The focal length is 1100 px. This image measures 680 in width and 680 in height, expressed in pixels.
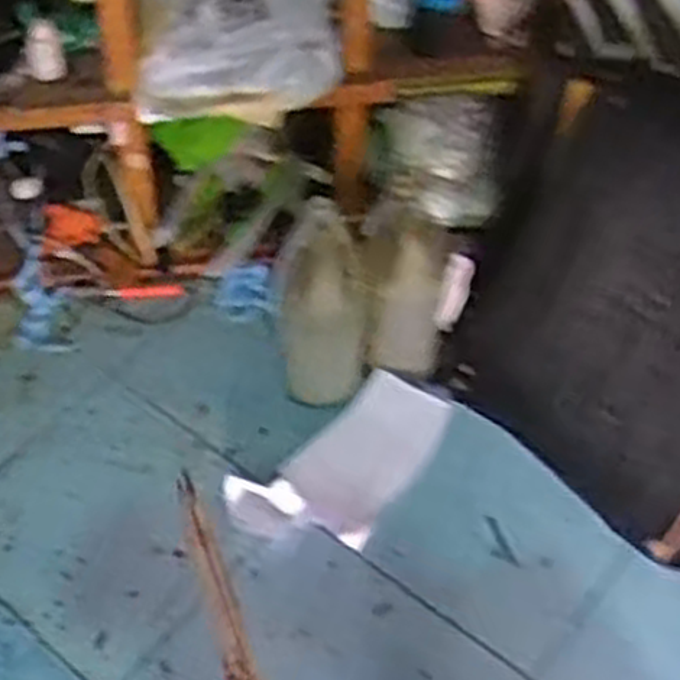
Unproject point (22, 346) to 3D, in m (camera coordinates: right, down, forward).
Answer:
(-0.544, 0.012, 1.827)

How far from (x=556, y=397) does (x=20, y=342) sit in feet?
2.862

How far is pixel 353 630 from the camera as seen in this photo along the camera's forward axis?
4.929 ft

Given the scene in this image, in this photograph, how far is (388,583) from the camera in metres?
1.552

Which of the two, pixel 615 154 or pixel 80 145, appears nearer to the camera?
pixel 615 154

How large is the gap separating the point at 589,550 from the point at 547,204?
0.492 meters

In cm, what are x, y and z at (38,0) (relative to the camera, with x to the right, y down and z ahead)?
(-48.3, -54.5, 169.8)

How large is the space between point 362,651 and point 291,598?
0.116 meters

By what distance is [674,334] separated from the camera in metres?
1.485

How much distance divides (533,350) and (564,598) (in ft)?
1.154

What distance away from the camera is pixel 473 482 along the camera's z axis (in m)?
1.661

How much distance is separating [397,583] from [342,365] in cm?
33.4

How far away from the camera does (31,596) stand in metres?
1.515

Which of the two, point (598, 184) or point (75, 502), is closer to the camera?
point (598, 184)

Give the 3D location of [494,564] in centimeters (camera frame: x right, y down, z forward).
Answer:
(20.7, 31.2, 158.6)

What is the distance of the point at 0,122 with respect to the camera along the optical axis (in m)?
1.611

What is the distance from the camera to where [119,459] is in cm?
169.2

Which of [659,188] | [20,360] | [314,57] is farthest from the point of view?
[20,360]

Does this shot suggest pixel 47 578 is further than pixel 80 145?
No

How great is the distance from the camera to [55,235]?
1870mm

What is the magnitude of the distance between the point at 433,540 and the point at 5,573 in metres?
0.611

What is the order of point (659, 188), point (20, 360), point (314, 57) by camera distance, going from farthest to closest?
point (20, 360) → point (314, 57) → point (659, 188)

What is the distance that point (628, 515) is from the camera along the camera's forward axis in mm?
1629
